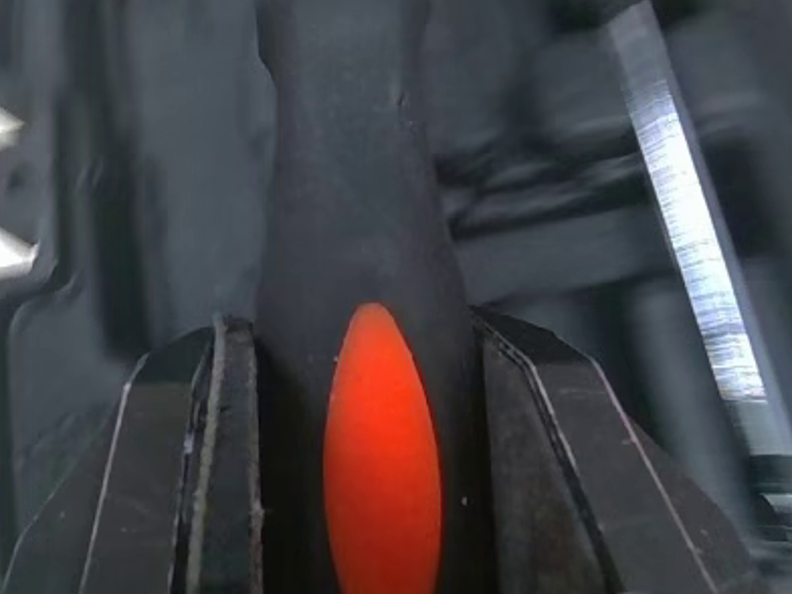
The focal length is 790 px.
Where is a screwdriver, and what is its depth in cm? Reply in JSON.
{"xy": [374, 461], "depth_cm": 7.4}
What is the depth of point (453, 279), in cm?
8.5
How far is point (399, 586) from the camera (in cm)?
7.3
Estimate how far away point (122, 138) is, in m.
0.152
